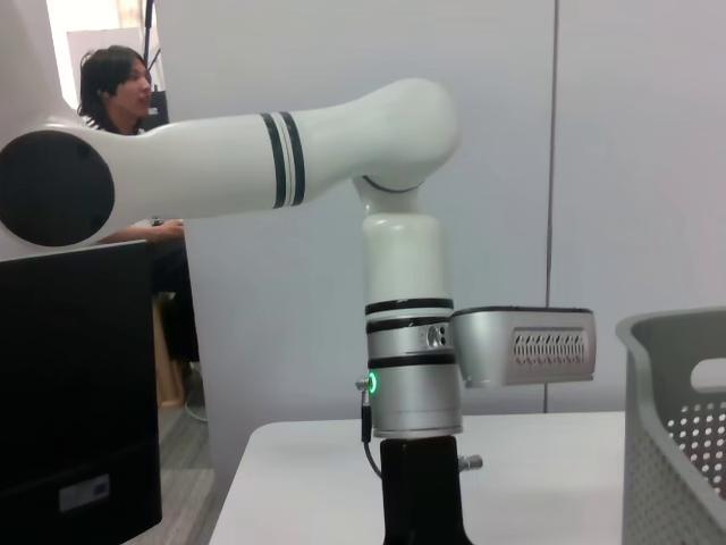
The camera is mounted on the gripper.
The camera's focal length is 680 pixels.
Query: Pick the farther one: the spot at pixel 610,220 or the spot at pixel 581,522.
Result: spot at pixel 610,220
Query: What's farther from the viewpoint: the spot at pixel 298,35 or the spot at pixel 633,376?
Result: spot at pixel 298,35
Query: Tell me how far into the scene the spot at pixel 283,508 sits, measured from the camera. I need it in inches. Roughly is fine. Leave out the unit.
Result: 24
